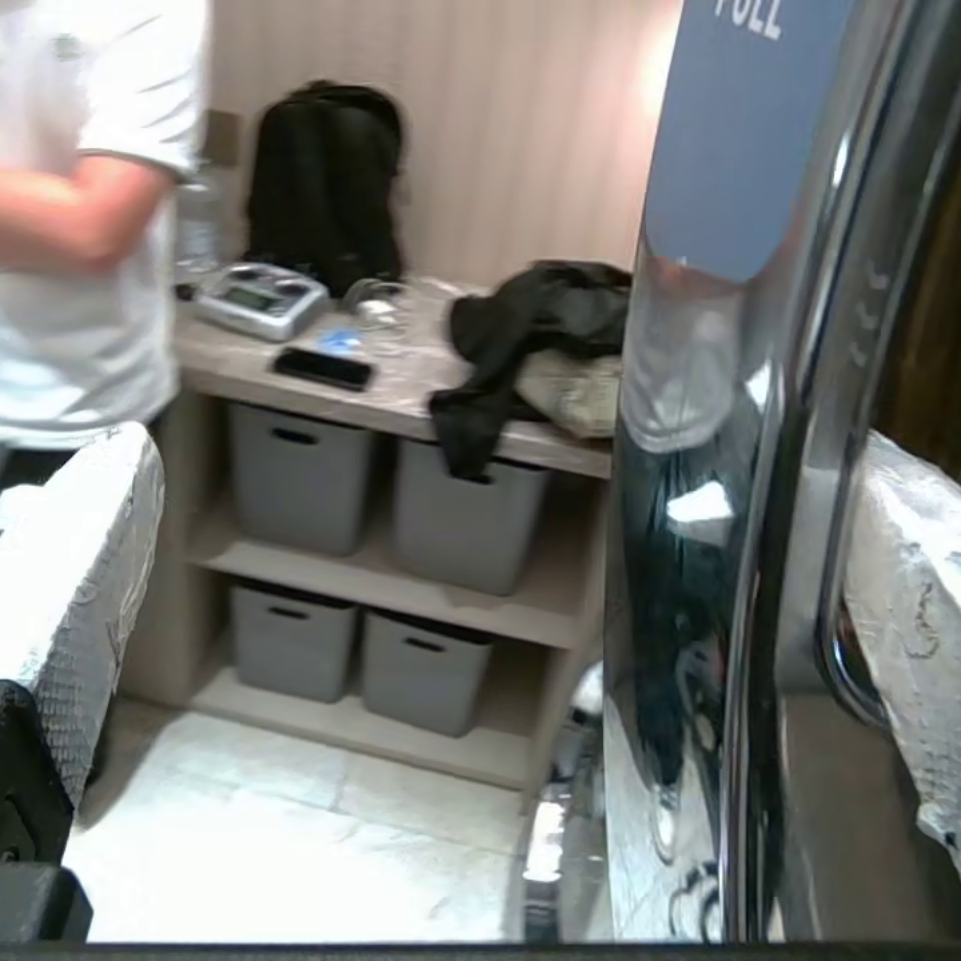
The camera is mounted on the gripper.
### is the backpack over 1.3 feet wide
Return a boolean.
false

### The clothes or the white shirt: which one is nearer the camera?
the white shirt

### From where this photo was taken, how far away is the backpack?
4.3 feet

